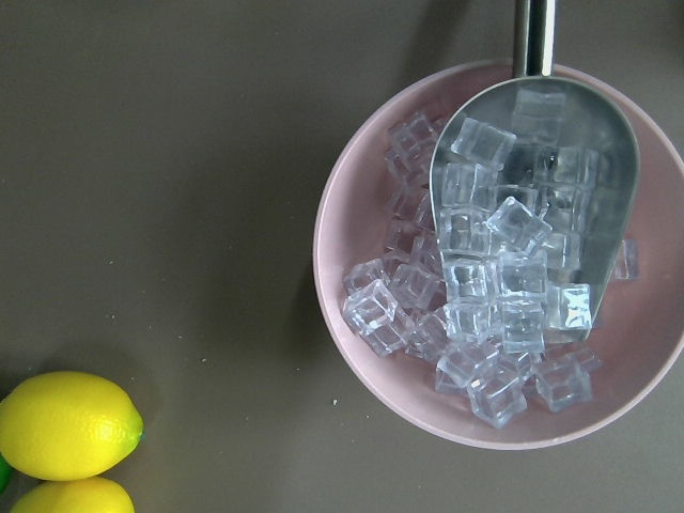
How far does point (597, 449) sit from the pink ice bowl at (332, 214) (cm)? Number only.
26.1
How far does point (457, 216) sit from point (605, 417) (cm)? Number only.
13.0
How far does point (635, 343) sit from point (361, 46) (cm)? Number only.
26.3
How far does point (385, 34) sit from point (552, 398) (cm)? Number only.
26.6
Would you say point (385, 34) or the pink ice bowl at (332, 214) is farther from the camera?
point (385, 34)
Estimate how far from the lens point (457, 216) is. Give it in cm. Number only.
26.9
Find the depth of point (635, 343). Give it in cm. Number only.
28.0
